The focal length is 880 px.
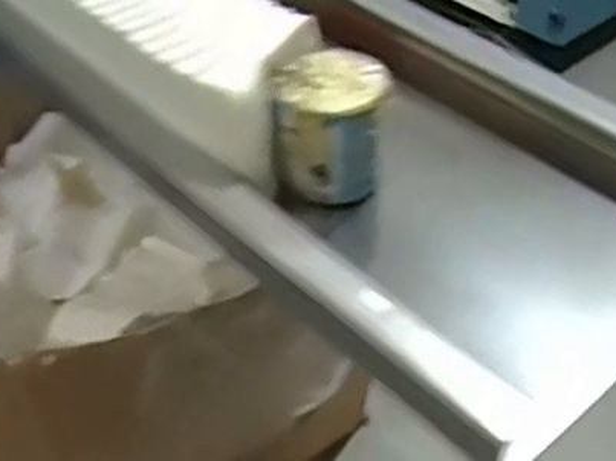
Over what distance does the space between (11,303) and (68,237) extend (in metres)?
0.106

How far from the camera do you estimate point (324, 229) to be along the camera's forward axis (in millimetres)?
709

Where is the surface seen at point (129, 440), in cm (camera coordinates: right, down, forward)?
(-19.3, 22.7, 95.9)

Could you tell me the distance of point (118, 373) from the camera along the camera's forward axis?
90.4cm

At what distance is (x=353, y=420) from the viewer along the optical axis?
1529 millimetres

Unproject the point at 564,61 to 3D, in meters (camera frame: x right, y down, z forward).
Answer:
(0.662, -0.435, 2.245)

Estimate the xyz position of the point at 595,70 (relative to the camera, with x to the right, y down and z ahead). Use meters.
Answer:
(0.745, -0.414, 2.254)

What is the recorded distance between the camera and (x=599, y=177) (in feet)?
2.334

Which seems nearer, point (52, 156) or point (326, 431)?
point (52, 156)

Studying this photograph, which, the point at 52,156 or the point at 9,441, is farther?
the point at 52,156

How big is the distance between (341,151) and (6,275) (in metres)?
0.578

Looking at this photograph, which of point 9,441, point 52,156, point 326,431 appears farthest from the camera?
point 326,431

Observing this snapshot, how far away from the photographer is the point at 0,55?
1.213 m

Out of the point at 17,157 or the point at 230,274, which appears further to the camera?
the point at 17,157

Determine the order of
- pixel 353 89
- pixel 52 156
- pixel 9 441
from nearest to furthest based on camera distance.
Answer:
1. pixel 353 89
2. pixel 9 441
3. pixel 52 156

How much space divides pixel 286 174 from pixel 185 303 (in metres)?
0.340

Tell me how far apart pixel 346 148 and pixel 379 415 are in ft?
3.330

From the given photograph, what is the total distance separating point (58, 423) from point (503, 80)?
22.24 inches

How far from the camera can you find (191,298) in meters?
0.982

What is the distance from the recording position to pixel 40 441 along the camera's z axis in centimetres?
92.5

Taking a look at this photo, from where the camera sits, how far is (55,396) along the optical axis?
2.943 ft

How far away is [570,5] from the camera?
214.4cm

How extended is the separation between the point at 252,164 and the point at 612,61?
182.9 cm
